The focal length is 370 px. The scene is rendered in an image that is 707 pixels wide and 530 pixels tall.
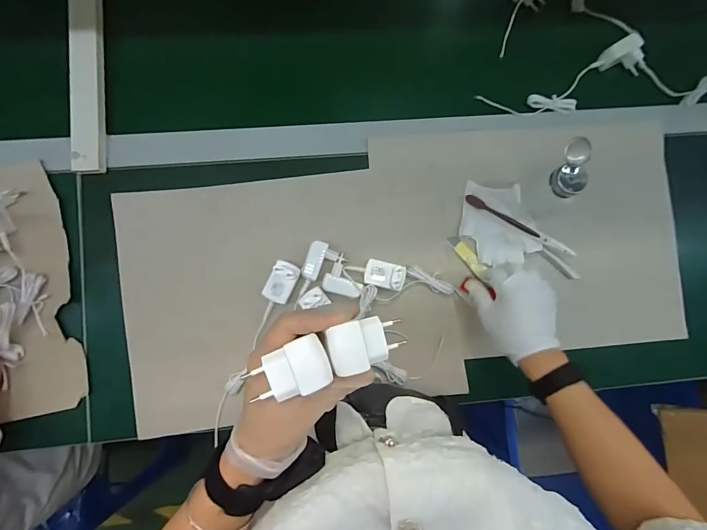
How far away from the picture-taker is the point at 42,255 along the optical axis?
21.06 inches

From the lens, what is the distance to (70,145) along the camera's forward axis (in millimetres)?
545

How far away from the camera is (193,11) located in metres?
0.56

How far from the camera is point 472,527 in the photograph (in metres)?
0.23

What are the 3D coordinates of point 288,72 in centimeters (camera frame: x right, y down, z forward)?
(-11.2, -33.1, 63.5)

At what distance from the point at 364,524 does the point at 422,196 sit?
0.52 m

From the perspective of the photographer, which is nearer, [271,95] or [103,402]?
[103,402]

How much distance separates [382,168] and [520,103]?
9.70 inches

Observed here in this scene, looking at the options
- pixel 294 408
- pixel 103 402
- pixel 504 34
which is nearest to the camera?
pixel 294 408

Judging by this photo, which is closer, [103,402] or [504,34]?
[103,402]

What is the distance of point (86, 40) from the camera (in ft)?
1.81

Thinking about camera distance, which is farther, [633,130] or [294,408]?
[633,130]

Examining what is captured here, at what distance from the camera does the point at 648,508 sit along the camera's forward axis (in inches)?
14.02

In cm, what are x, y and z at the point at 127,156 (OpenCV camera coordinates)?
(-34.4, -16.5, 56.1)

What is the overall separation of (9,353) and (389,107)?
0.69 meters

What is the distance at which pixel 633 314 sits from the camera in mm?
650

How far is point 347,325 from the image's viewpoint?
10.95 inches

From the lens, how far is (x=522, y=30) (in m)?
0.62

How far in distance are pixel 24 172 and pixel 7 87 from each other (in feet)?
2.49

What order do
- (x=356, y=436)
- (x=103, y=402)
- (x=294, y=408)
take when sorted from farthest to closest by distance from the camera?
(x=103, y=402), (x=356, y=436), (x=294, y=408)

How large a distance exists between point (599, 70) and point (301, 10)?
0.51m

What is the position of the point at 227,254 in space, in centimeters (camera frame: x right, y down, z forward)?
(-21.8, -1.8, 63.7)

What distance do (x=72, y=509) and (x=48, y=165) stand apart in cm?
71.2
